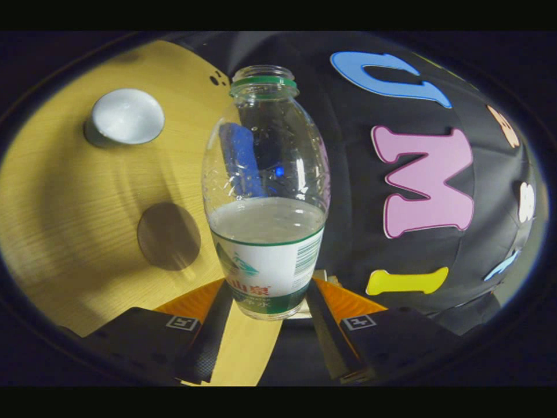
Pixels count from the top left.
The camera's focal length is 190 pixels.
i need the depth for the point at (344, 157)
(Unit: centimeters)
approx. 48.7 centimeters
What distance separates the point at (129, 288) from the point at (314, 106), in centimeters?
approx. 64.6 centimeters
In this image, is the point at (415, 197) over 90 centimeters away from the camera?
no
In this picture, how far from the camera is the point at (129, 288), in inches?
approx. 5.9 inches
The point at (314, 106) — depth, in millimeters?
approx. 487 millimeters
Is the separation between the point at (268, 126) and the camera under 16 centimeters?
yes
